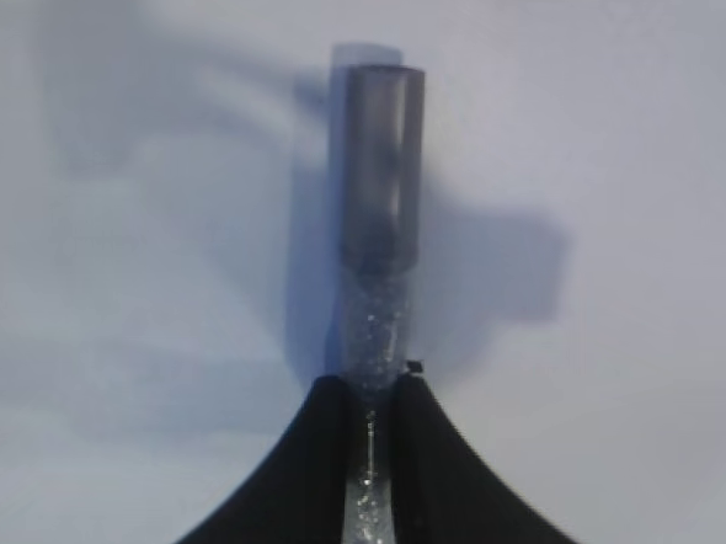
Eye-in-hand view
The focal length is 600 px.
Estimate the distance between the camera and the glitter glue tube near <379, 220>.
10.8 cm
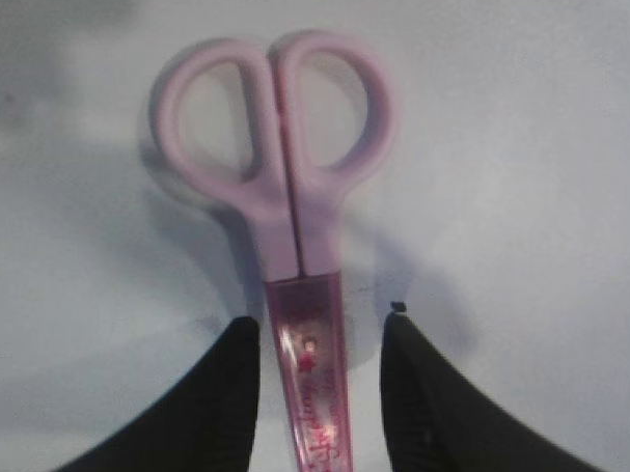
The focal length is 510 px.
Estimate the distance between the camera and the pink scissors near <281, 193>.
11.6 cm
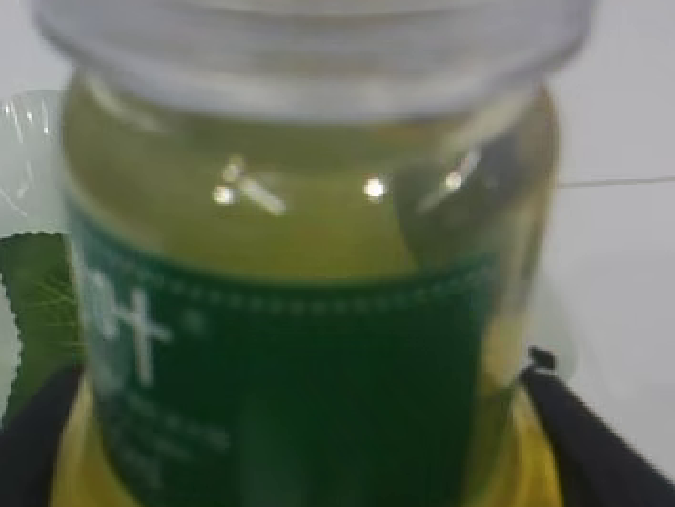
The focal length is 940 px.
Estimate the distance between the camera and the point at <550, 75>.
48.7 cm
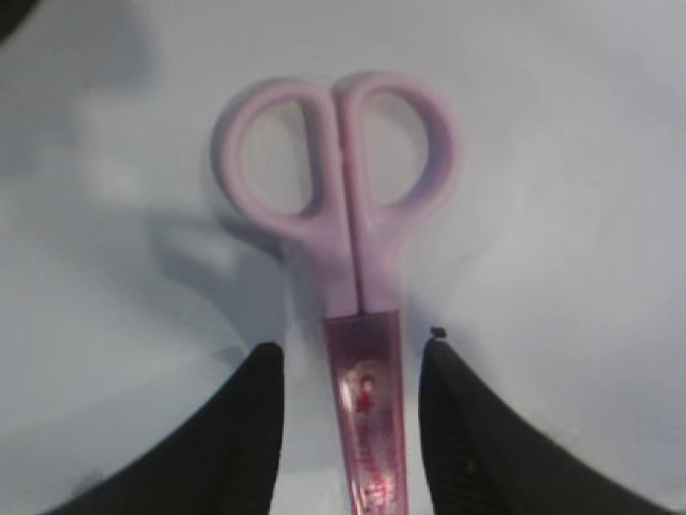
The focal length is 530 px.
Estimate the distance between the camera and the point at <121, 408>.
12.9 cm
